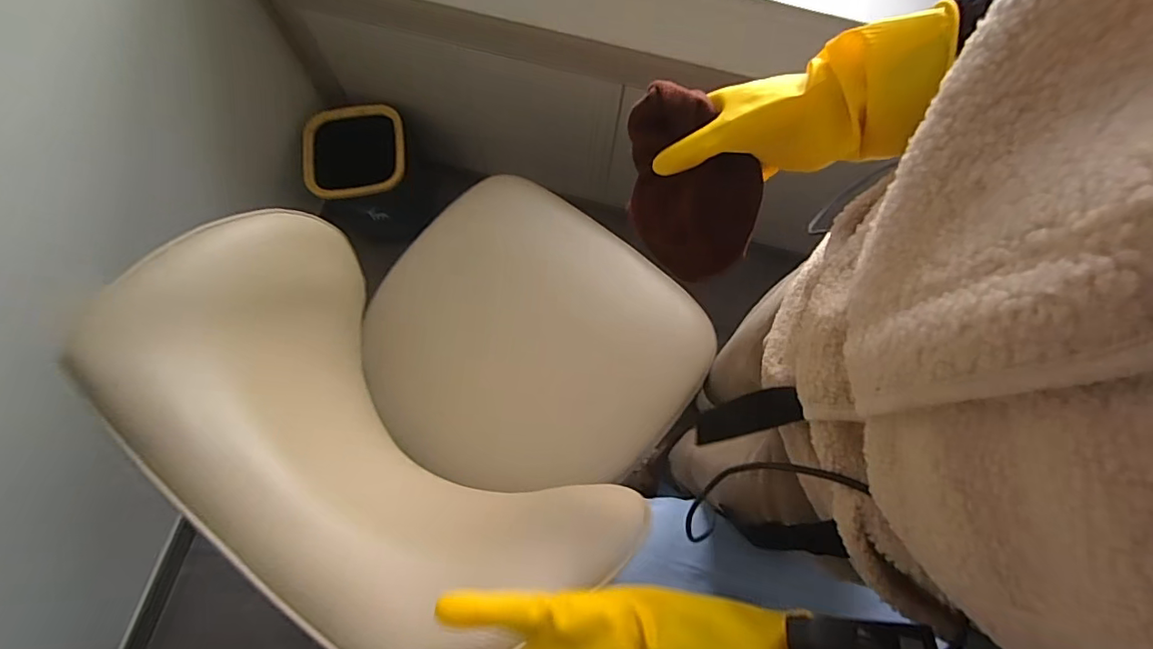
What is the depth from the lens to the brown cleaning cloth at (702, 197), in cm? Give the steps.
Edges: (695, 89), (695, 281)
Physical size parallel to the image plane ≈ 16.0 cm
Size in the image = 281 - 89 = 192 px
Focal length ≈ 520 px
Depth = focal length · physical size / size in the image = 520 · 16.0 / 192 = 43.3 cm
